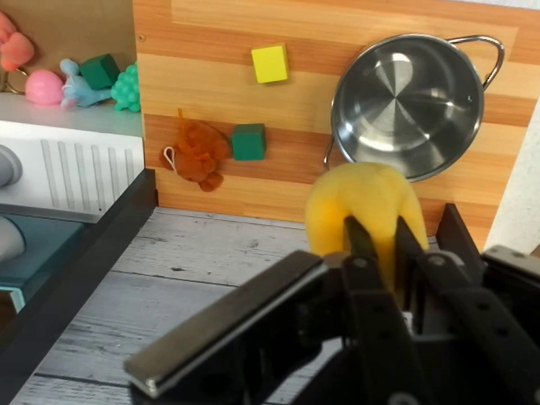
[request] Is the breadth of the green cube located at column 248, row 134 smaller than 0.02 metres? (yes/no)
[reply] no
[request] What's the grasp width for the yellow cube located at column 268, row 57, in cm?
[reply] 3.0 centimetres, roughly.
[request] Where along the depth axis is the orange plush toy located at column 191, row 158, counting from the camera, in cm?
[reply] About 41.4 centimetres.
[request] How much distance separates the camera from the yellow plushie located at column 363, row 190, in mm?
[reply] Maybe 168 millimetres.
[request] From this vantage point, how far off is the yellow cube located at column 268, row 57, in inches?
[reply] Roughly 14.5 inches from the viewpoint.
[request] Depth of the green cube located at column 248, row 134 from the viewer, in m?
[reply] 0.408 metres or so.
